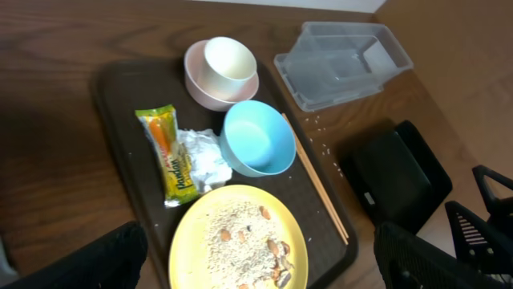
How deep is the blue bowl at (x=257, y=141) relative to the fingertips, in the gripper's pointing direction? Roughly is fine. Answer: I'd say 31 centimeters.
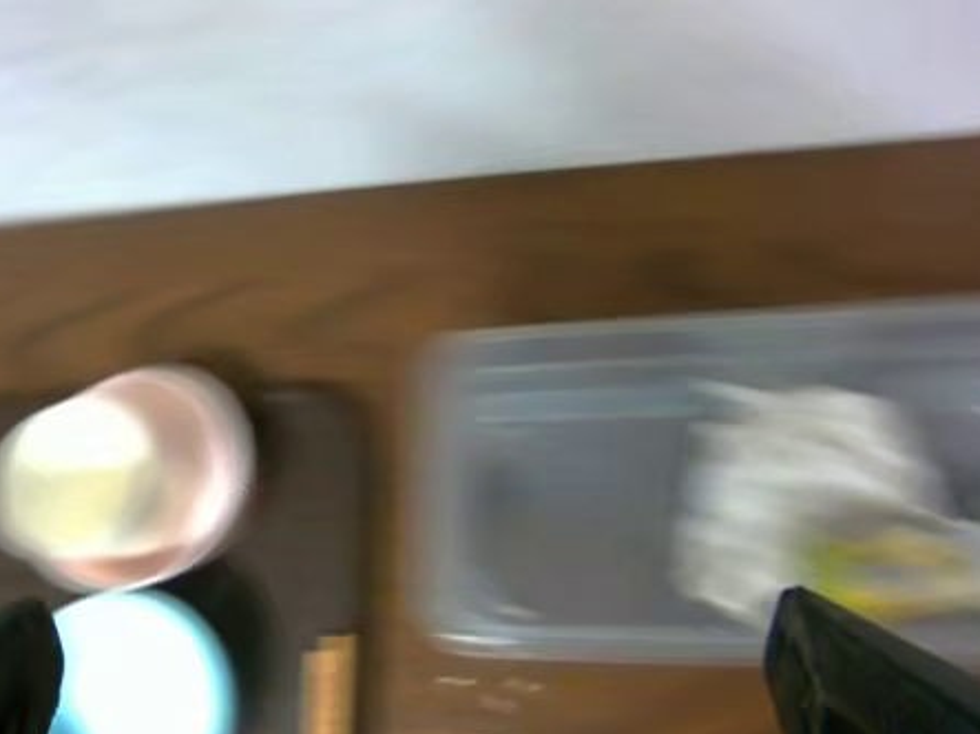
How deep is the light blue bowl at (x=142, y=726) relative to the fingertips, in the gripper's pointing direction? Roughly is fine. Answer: I'd say 20 centimeters.
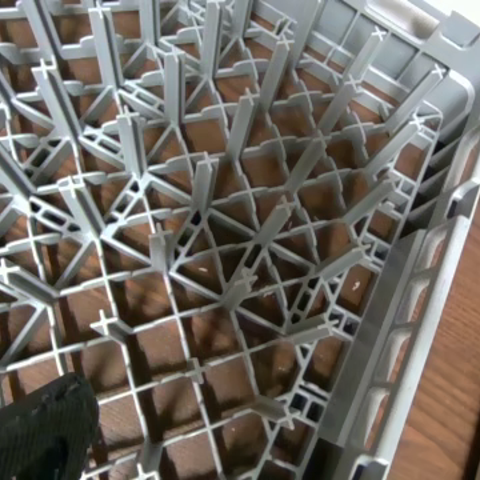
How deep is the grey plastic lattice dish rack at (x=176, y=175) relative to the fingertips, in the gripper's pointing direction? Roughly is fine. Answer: I'd say 25 centimeters.
